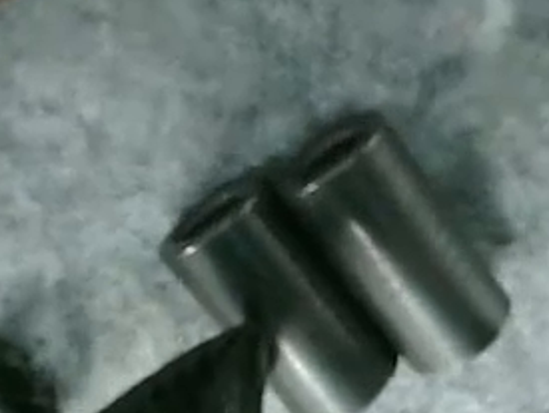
does the point at (x=190, y=358) exceed 19 cm in distance from the camera
A: Yes
B: No
B
From where this photo was taken, how far away is the point at (x=0, y=28)?
A: 17 cm
B: 12 cm
B
what is distance between the point at (x=382, y=340) and the point at (x=30, y=178)
A: 5 cm
B: 12 cm
A
How far into the scene is the point at (x=472, y=136), counting from the camera?
A: 109 cm
B: 53 cm
C: 26 cm
D: 13 cm
D
